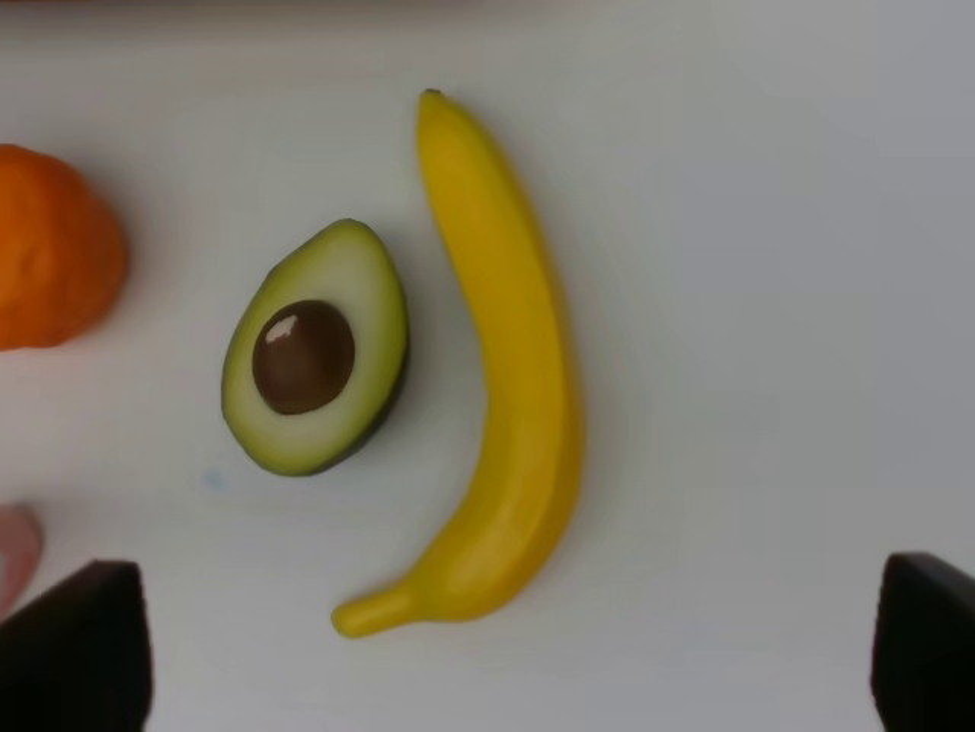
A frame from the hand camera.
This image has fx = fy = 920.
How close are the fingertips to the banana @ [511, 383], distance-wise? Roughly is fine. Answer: Something like 0.19 m.
